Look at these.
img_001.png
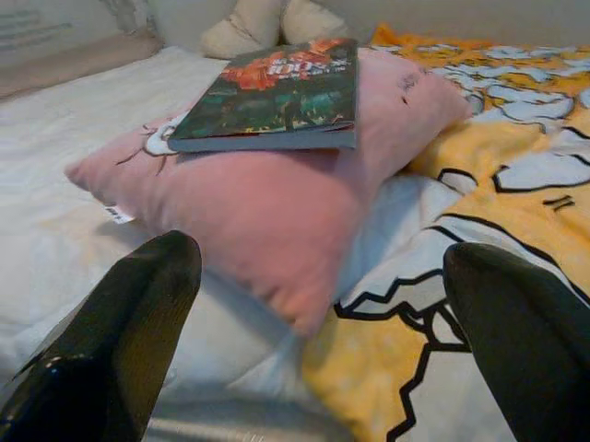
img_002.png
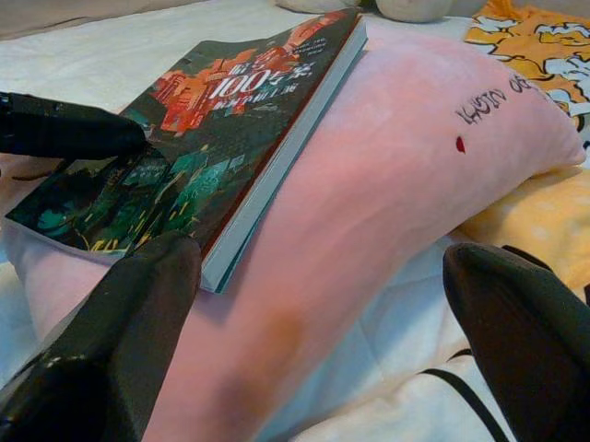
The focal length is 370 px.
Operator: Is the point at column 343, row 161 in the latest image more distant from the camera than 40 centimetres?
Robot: No.
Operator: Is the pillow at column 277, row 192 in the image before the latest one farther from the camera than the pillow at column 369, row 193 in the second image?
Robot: Yes.
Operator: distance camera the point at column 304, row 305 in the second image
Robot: 15.8 centimetres.
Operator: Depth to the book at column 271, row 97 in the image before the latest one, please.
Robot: 32.1 centimetres.
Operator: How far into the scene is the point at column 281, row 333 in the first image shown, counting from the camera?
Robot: 28.8 centimetres.
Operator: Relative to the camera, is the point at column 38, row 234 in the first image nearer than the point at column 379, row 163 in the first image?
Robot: No.
